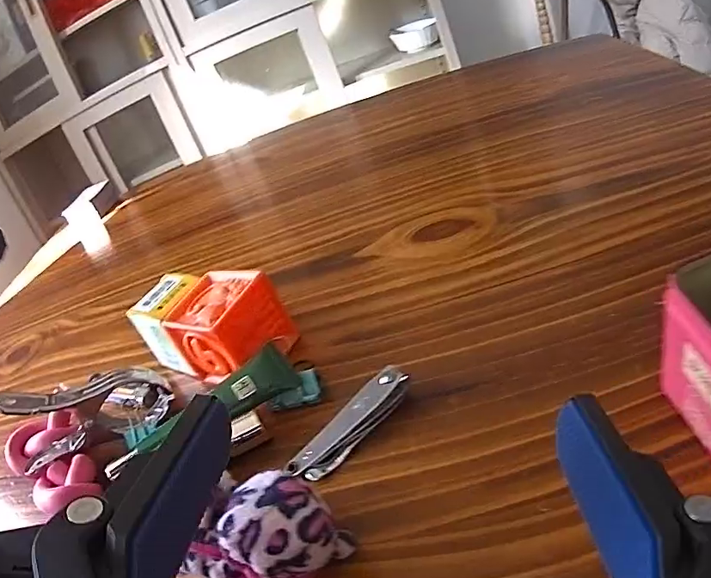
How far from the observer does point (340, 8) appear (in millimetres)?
1714

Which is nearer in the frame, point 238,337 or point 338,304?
point 238,337

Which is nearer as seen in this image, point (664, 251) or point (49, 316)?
point (664, 251)

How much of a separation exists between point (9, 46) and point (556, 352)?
2.047 meters

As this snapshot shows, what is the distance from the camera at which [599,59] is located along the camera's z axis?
58.4 cm

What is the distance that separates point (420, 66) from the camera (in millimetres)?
1676

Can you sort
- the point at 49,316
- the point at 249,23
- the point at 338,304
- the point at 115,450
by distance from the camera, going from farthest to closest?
the point at 249,23 → the point at 49,316 → the point at 338,304 → the point at 115,450

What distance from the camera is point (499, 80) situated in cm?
62.5

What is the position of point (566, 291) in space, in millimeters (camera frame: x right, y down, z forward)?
(119, 2, 283)

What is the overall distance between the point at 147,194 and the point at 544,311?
686 millimetres

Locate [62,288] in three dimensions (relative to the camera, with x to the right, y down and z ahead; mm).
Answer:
(-371, 4, 596)

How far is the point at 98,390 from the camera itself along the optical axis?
0.952 ft

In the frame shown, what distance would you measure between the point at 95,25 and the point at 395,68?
1.158 m

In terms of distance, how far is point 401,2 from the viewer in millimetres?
1720

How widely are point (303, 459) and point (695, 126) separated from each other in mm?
407

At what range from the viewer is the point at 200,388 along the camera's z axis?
33.1 cm

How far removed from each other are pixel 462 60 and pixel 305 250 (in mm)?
1753

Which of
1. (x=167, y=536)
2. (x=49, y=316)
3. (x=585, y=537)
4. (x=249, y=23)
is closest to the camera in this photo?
(x=167, y=536)

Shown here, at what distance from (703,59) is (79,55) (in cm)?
224.5

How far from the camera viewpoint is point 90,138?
1639mm

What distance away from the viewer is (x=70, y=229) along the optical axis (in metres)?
0.817

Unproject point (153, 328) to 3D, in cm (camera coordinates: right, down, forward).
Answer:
(-13.2, 2.7, 32.9)

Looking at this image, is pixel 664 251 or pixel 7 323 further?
pixel 7 323
